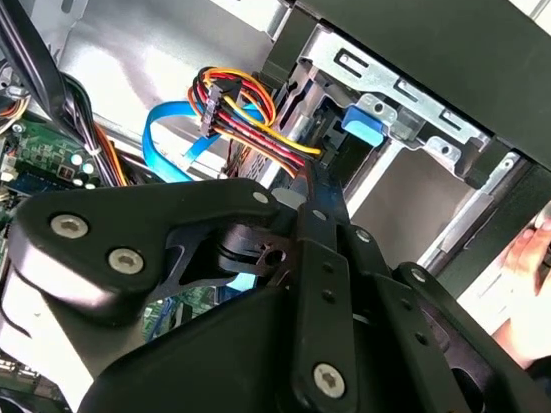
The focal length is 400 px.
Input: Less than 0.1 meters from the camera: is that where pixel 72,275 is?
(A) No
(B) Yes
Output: (B)
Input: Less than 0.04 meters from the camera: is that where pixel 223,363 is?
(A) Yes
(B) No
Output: (B)
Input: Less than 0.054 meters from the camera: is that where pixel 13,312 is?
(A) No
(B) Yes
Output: (A)
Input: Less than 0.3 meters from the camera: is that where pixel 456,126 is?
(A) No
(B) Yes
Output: (B)
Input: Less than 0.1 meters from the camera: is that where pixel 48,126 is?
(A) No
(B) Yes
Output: (A)
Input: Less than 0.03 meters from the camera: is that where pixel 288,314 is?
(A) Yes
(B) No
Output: (B)
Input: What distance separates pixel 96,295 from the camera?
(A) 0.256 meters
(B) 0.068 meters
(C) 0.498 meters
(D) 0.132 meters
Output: (B)
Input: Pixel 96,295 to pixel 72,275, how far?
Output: 0.005 meters
